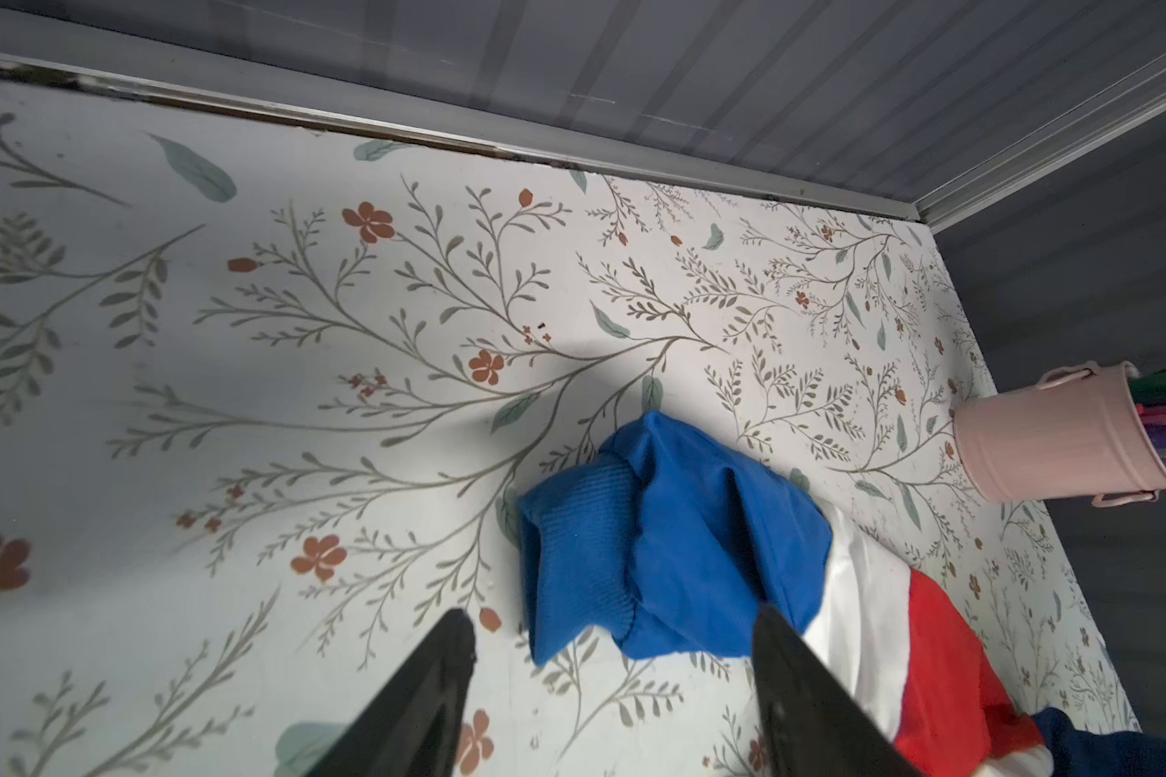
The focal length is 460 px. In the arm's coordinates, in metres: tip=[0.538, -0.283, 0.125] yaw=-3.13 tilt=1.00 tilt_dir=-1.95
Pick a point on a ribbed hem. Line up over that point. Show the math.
Ribbed hem: pixel (578, 513)
Going straight down, the gripper lands at: (475, 611)
Error right in the picture: about 0.024 m
Error up in the picture: about 0.032 m
Picture right, in the arm's axes = (cos(yaw), sin(yaw)) = (cos(-3.13), sin(-3.13)) = (-1.000, -0.012)
Picture up, in the arm's axes = (-sin(yaw), cos(yaw)) = (0.012, -1.000)
Move = error right * picture right + error up * picture up = 0.024 * (-1.000, -0.012) + 0.032 * (0.012, -1.000) = (-0.024, -0.032) m
Goal = tip + move = (0.538, -0.283) + (-0.024, -0.032) = (0.514, -0.315) m
Length of the move = sqrt((-0.024)^2 + (-0.032)^2) = 0.040 m
Lined up already (within 0.02 m)? 0.040 >= 0.02, so no
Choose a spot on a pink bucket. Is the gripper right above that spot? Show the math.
Pink bucket: pixel (1051, 440)
Going straight down, the gripper lands at: (475, 611)
Error right in the picture: about 0.431 m
Error up in the picture: about 0.106 m
Picture right, in the arm's axes = (cos(yaw), sin(yaw)) = (cos(-3.13), sin(-3.13)) = (-1.000, -0.012)
Picture up, in the arm's axes = (-sin(yaw), cos(yaw)) = (0.012, -1.000)
Move = error right * picture right + error up * picture up = 0.431 * (-1.000, -0.012) + 0.106 * (0.012, -1.000) = (-0.430, -0.111) m
Goal = tip + move = (0.538, -0.283) + (-0.430, -0.111) = (0.108, -0.394) m
Length of the move = sqrt((-0.430)^2 + (-0.111)^2) = 0.444 m
Lined up (within 0.02 m)? 0.444 >= 0.02, so no
